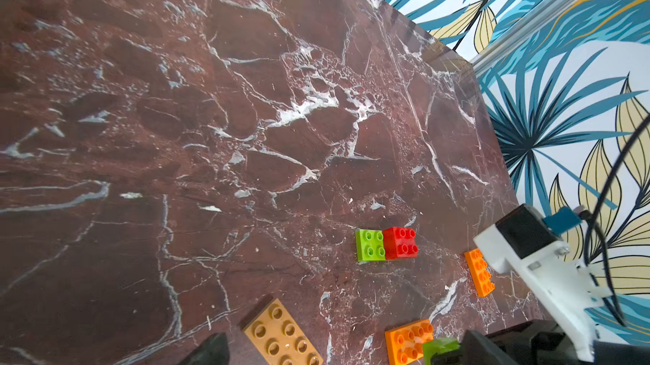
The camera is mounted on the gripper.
Q: To make the tan brick at pixel (285, 347) bump the lime brick at pixel (430, 351) by a sideways shove, should the shove go leftward or rightward, as the camera sees it?
A: rightward
Q: If the frame were rotated by one half-turn, where would the tan brick at pixel (285, 347) sit relative to the lime brick at pixel (430, 351), right or left?
A: right
